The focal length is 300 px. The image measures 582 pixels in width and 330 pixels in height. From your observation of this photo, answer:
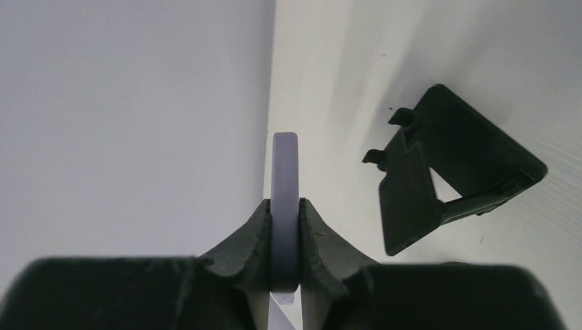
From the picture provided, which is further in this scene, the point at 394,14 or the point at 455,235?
the point at 455,235

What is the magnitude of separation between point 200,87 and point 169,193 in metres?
0.200

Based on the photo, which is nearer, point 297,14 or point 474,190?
point 474,190

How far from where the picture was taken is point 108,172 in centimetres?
41.7

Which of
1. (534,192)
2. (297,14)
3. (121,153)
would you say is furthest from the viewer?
(121,153)

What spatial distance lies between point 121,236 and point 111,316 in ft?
1.822

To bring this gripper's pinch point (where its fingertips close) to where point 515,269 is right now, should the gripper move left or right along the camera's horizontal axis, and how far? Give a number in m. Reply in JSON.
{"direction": "right", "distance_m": 0.027}

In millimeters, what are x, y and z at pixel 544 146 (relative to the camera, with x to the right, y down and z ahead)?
(195, -16, 226)

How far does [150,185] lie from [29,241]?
169mm

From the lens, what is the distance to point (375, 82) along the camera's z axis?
324 mm

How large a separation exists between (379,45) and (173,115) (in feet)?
0.963

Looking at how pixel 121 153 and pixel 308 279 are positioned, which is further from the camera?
pixel 121 153

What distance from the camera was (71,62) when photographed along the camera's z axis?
0.314m

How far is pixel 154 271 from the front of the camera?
0.108 feet

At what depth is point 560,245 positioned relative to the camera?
24.6cm

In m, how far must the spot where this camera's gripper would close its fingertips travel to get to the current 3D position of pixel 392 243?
0.114

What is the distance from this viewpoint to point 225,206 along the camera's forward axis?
2.109ft

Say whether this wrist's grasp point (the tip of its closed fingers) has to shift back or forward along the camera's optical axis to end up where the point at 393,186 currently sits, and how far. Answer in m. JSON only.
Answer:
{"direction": "forward", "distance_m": 0.082}

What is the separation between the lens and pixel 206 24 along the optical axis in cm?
37.3

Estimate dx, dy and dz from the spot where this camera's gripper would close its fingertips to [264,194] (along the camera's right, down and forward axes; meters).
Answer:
(-0.063, 0.045, 0.559)

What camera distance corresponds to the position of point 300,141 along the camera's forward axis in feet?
1.598

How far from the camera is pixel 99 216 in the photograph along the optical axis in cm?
45.2

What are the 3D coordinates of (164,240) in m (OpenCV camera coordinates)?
(-0.251, 0.144, 0.582)

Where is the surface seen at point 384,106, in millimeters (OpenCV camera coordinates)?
(103, -68, 327)

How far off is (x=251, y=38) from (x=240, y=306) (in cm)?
42.7

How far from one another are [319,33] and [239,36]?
0.392 feet

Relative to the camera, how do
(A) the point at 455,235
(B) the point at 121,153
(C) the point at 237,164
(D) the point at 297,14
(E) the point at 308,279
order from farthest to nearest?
(C) the point at 237,164, (B) the point at 121,153, (D) the point at 297,14, (A) the point at 455,235, (E) the point at 308,279
